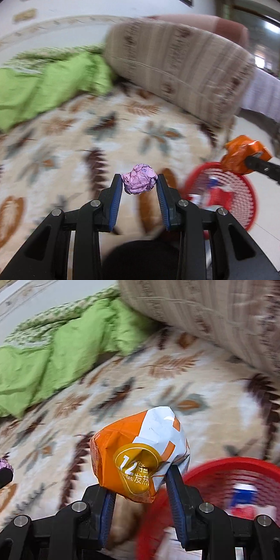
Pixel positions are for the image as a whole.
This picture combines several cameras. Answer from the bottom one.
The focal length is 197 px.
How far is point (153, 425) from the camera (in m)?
0.11
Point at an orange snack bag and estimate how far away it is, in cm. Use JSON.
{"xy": [140, 453], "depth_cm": 9.8}
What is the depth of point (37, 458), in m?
0.47
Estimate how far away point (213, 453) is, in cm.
27.8
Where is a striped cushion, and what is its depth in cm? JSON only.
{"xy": [223, 287], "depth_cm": 27.2}
